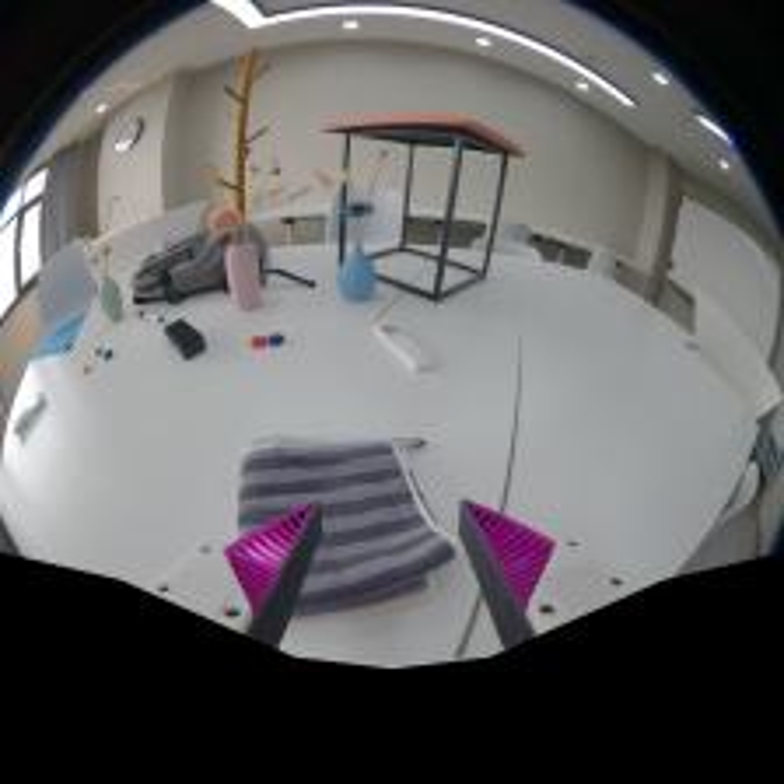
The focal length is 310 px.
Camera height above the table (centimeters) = 28.9
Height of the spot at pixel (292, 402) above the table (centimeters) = 0.0
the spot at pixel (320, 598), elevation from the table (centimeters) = 3.1
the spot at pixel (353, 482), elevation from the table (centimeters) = 1.6
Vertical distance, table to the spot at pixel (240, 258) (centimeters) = 12.4
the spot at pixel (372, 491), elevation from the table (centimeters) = 1.6
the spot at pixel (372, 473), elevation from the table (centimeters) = 1.7
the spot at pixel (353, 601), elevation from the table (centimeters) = 2.2
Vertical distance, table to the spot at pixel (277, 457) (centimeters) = 3.0
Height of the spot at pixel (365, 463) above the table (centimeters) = 1.7
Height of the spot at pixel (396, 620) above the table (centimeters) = 0.0
